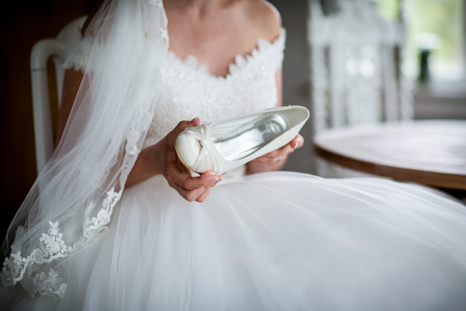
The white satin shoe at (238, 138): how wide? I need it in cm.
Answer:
7.7
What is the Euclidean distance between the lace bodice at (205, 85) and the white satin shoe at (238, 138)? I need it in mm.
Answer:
234
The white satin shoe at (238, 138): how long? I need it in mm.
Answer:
222
